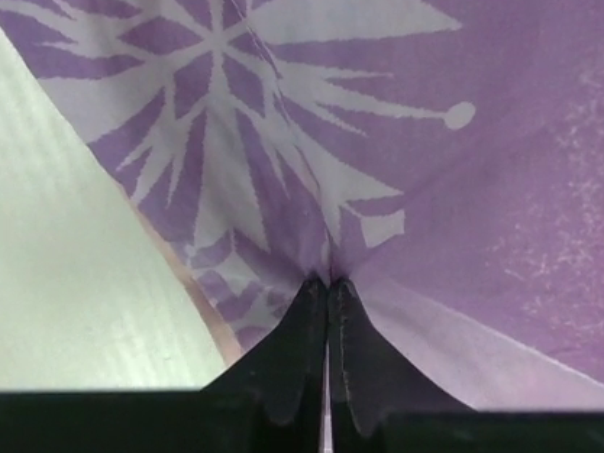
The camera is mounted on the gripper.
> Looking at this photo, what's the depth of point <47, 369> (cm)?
16
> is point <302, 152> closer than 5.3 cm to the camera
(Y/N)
N
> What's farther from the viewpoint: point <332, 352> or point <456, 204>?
point <456, 204>
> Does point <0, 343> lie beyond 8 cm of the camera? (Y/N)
Y
